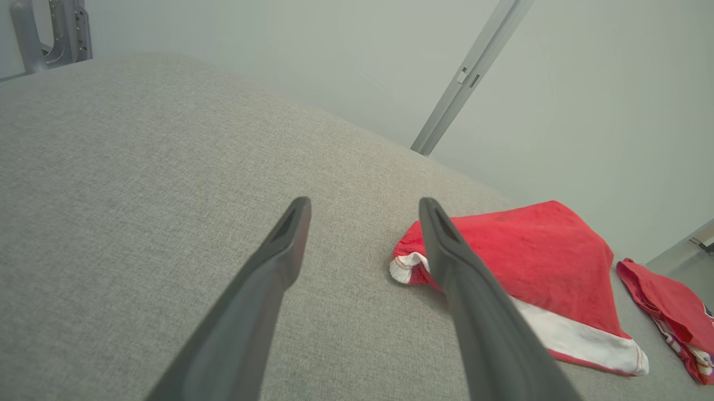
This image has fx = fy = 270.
From the lens, the surface at x=385, y=117 is about 782mm away.
From the lens, the surface at x=650, y=185 is about 810mm away.
Of the surface at x=444, y=155 and the surface at x=88, y=145, the more distant from the viewpoint is the surface at x=444, y=155.
The estimated depth of the surface at x=233, y=250 from the camera is 207mm.
The depth of the surface at x=76, y=189 is 193mm.
